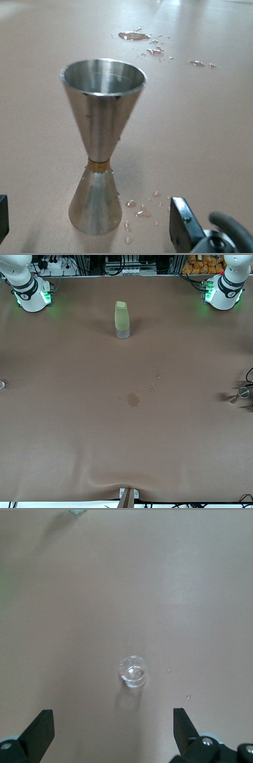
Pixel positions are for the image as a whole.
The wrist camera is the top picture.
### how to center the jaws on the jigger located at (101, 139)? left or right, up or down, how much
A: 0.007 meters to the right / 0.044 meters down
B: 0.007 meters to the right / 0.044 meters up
B

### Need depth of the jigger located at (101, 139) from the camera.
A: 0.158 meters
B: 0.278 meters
A

